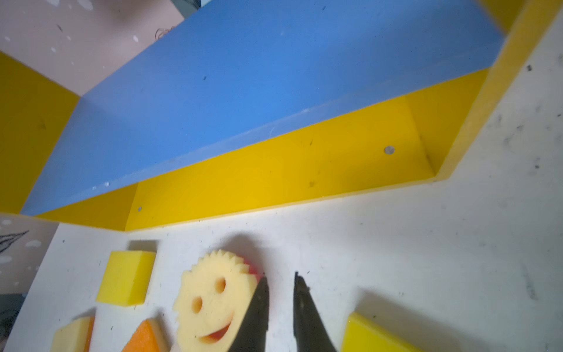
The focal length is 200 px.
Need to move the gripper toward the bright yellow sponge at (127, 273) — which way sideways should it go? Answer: Left.
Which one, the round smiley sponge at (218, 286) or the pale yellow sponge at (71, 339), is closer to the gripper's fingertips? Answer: The round smiley sponge.
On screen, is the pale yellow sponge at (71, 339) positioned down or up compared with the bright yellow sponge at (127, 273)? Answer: Down.
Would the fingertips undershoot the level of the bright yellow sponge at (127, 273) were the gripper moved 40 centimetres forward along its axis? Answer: No.
